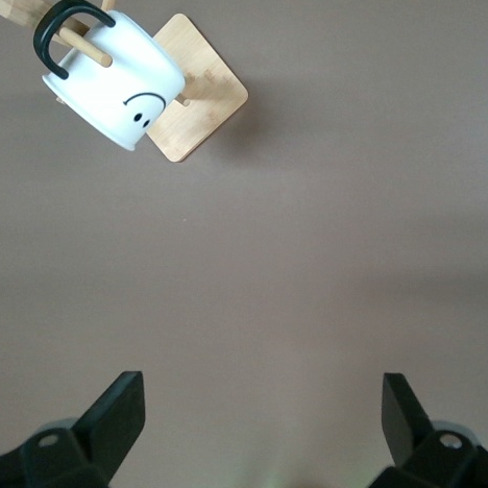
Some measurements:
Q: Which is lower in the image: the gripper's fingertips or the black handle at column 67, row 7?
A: The gripper's fingertips
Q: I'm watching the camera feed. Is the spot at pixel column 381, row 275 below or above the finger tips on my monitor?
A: Above
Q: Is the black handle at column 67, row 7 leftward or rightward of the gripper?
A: left
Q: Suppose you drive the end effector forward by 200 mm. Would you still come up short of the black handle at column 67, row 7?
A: No
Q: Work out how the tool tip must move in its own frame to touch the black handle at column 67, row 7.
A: 154 mm left, 223 mm up, 153 mm forward
